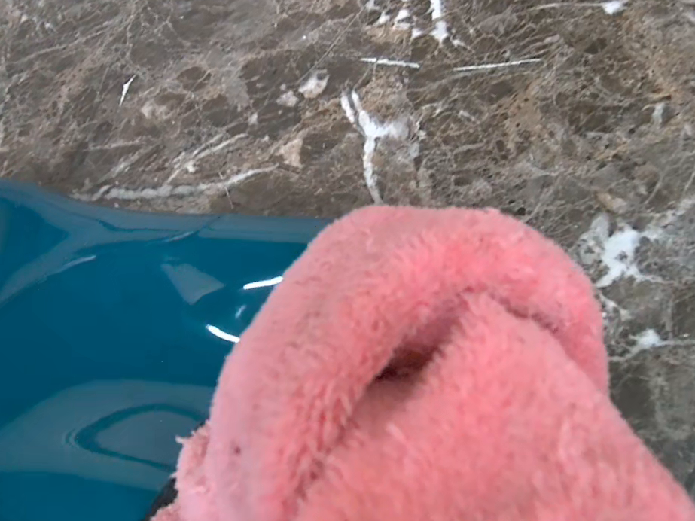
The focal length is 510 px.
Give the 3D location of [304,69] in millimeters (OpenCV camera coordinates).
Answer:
(-22, -91, 268)

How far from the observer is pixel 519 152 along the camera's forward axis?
0.23m

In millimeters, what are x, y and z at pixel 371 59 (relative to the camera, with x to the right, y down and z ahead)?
(12, -93, 260)

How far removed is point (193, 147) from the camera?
268mm

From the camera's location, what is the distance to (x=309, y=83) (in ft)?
0.87

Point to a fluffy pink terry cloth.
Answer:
[406, 440]

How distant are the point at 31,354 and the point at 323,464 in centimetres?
16.6

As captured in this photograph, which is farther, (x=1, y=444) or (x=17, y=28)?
(x=17, y=28)

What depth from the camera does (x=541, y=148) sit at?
0.736 feet

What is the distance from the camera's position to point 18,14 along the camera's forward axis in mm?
332

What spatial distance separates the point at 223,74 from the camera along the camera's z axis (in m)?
0.28

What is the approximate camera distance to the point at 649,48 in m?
0.23

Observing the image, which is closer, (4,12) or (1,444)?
(1,444)

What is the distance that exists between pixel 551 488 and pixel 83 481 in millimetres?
168

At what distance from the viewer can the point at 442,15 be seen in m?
0.26

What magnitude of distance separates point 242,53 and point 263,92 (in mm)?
29

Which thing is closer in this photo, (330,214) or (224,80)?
(330,214)

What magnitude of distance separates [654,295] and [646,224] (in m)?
0.03
